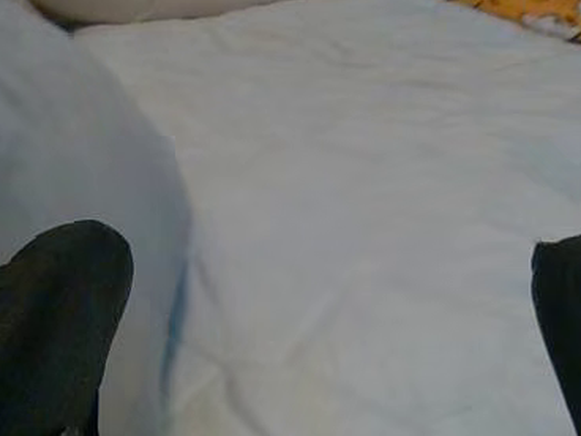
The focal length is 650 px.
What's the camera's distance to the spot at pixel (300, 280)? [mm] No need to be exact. 466 millimetres
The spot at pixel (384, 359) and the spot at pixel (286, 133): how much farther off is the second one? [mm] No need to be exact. 329 millimetres
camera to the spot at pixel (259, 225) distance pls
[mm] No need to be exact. 543 millimetres
